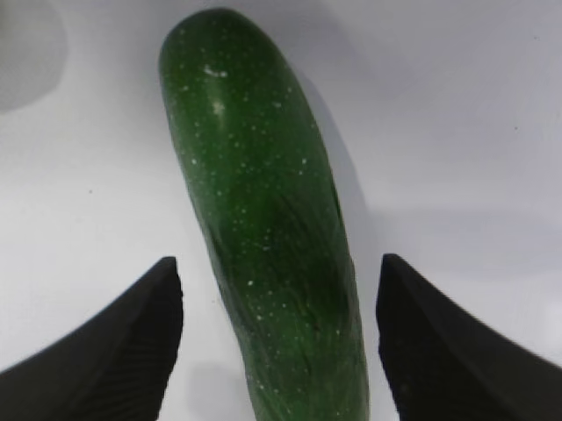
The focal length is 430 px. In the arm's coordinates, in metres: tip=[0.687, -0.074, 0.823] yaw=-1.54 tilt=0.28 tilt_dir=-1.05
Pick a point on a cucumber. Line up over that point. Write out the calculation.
Cucumber: at (264, 228)
Spot straight below the gripper: (278, 284)
Error right in the image ≈ -0.004 m
Error up in the image ≈ 0.018 m
Image right, in the arm's axes = (cos(yaw), sin(yaw)) = (cos(-1.54), sin(-1.54)) = (0.031, -1.000)
Image up, in the arm's axes = (-sin(yaw), cos(yaw)) = (1.000, 0.031)
Move = error right * image right + error up * image up = -0.004 * (0.031, -1.000) + 0.018 * (1.000, 0.031) = (0.018, 0.005) m
Goal = tip + move = (0.687, -0.074) + (0.018, 0.005) = (0.705, -0.069) m
Distance to move = sqrt(0.018^2 + 0.005^2) = 0.019 m
Lined up to begin with (within 0.02 m)? 0.019 < 0.02, so yes
